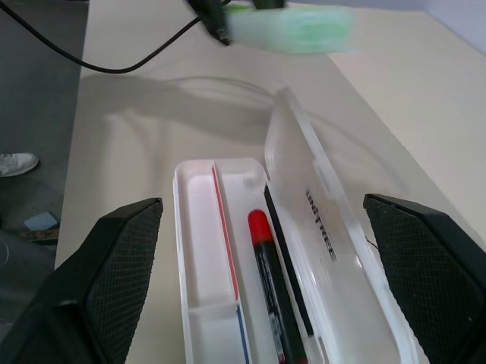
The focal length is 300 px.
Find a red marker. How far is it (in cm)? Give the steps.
Pixel: (289, 345)
Edge pixels: (263, 291), (285, 285)
Apparent size = √((285 − 263)² + (291 − 285)²) = 23 px
Physical size ≈ 1.6 cm
Depth = focal length × physical size / apparent size = 300 × 1.6 / 23 = 20.9 cm
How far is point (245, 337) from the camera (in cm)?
20.1
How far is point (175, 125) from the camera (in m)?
0.339
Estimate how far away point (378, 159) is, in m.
0.363
